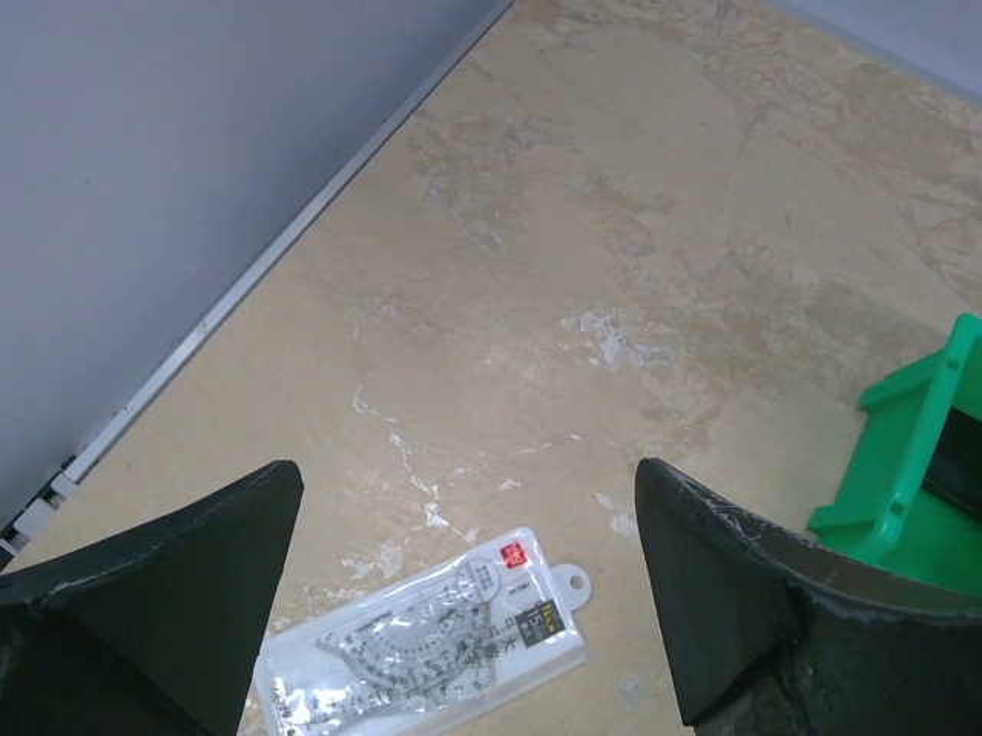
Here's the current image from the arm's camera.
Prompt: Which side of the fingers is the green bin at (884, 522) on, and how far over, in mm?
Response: Roughly 197 millimetres to the right for the green bin at (884, 522).

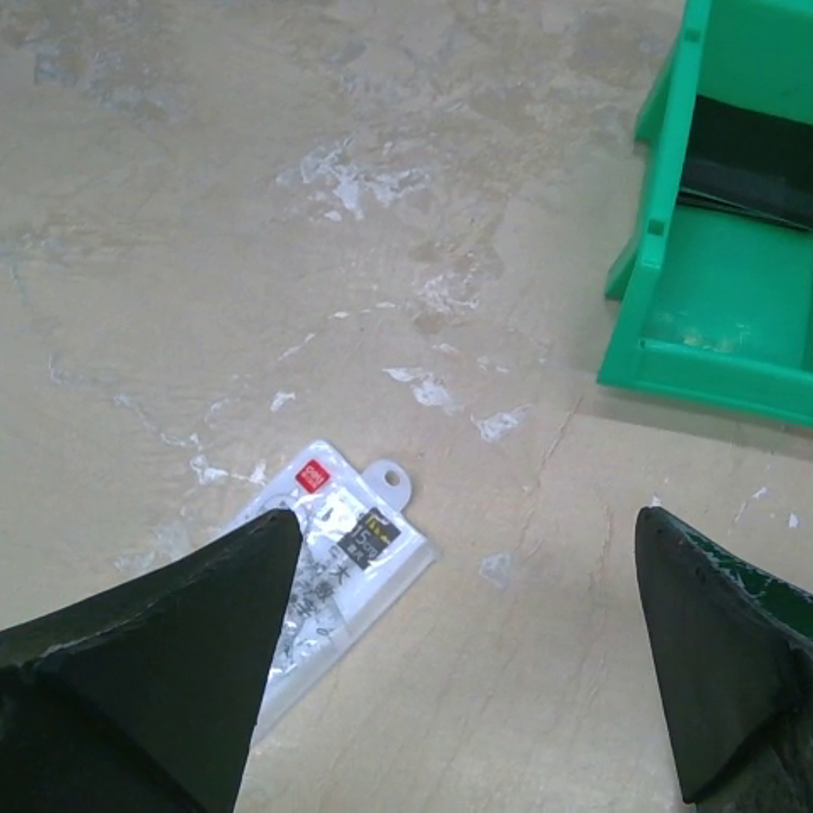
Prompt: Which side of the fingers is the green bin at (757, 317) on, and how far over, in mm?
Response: Roughly 144 millimetres to the right for the green bin at (757, 317).

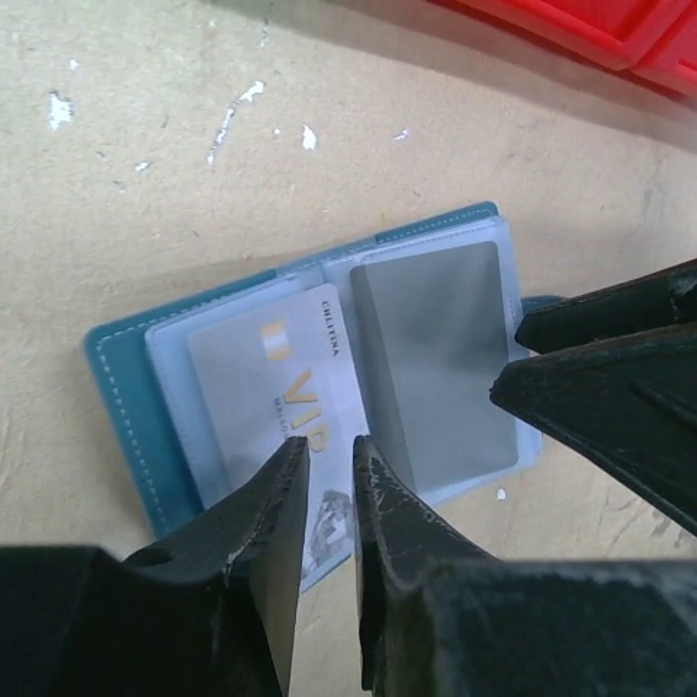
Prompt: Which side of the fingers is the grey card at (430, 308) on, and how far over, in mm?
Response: Roughly 32 millimetres to the right for the grey card at (430, 308).

